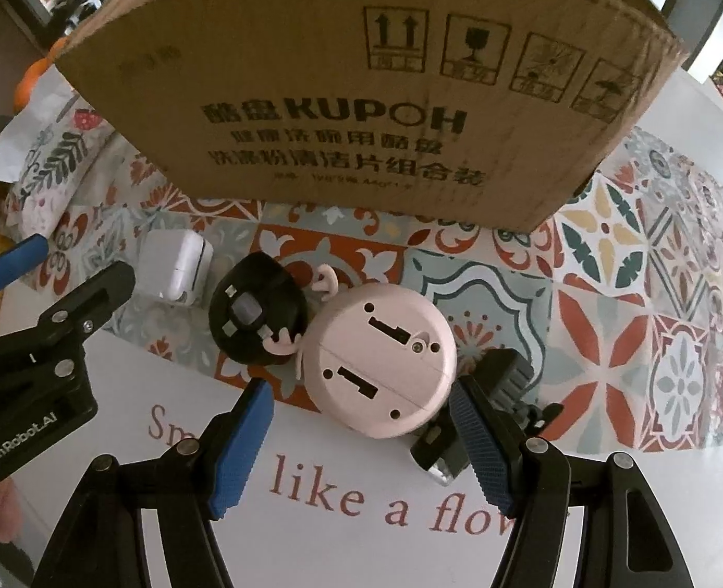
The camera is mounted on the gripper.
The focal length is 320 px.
Prompt: Quick one: depth of the point at 365,518?
Response: About 14.6 centimetres.

Prompt: Quick one: depth of the point at 320,538?
Response: About 14.5 centimetres.

Prompt: Quick one: depth of the point at 615,160?
Response: About 18.6 centimetres.

